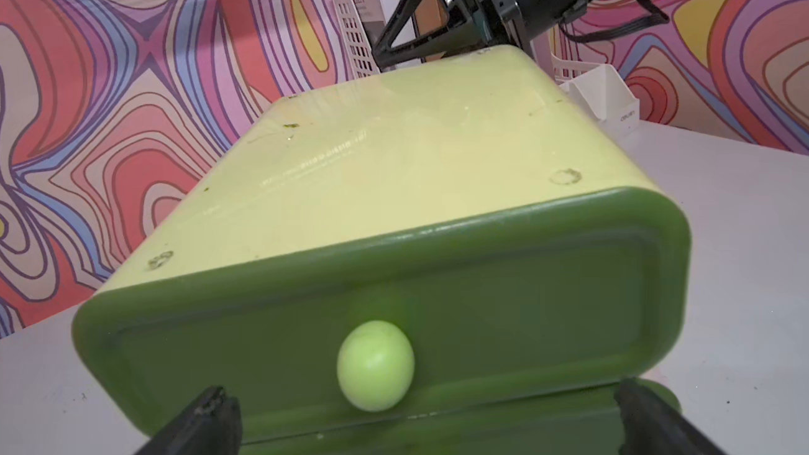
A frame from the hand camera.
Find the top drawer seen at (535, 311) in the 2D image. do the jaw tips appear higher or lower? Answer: In the 2D image, the jaw tips appear lower than the top drawer seen at (535, 311).
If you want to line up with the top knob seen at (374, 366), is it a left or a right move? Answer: Measured against the claw, the top knob seen at (374, 366) lies left.
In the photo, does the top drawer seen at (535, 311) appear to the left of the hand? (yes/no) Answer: no
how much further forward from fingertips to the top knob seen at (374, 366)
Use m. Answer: To be level with the top knob seen at (374, 366), the gripper must still advance 0.021 metres.
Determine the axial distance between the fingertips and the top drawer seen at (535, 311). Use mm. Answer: The axial distance from the jaws to the top drawer seen at (535, 311) is 34 millimetres.
